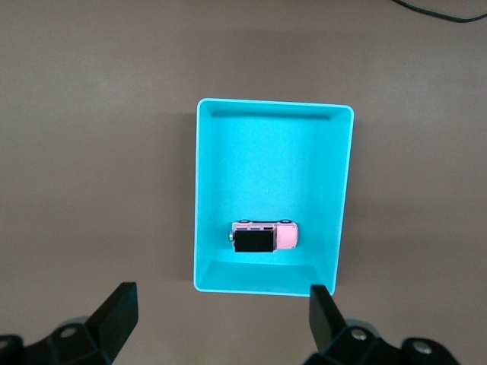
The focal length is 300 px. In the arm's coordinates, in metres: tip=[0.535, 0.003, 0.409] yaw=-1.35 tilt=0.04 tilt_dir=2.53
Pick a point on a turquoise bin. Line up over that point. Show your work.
Turquoise bin: at (272, 159)
Spot straight below the gripper: (243, 184)
Offset right in the image ≈ 0.056 m
Offset up in the image ≈ 0.048 m
Image right, in the arm's axes = (cos(yaw), sin(yaw)) = (cos(-1.35), sin(-1.35)) = (0.219, -0.976)
Image up, in the arm's axes = (-sin(yaw), cos(yaw)) = (0.976, 0.219)
Move = offset right × image right + offset up × image up = 0.056 × (0.219, -0.976) + 0.048 × (0.976, 0.219) = (0.059, -0.044) m
Goal = tip + move = (0.535, 0.003) + (0.059, -0.044) = (0.594, -0.041) m
Length of the move = √(0.059² + (-0.044)²) = 0.074 m
Lined up already (within 0.02 m)? 0.074 ≥ 0.02, so no
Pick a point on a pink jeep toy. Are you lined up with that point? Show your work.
Pink jeep toy: at (251, 236)
Spot straight below the gripper: (243, 184)
Offset right in the image ≈ 0.014 m
Offset up in the image ≈ -0.087 m
Image right, in the arm's axes = (cos(yaw), sin(yaw)) = (cos(-1.35), sin(-1.35)) = (0.219, -0.976)
Image up, in the arm's axes = (-sin(yaw), cos(yaw)) = (0.976, 0.219)
Move = offset right × image right + offset up × image up = 0.014 × (0.219, -0.976) + (-0.087) × (0.976, 0.219) = (-0.082, -0.033) m
Goal = tip + move = (0.535, 0.003) + (-0.082, -0.033) = (0.453, -0.030) m
Length of the move = √((-0.082)² + (-0.033)²) = 0.088 m
Lined up (within 0.02 m)? 0.088 ≥ 0.02, so no
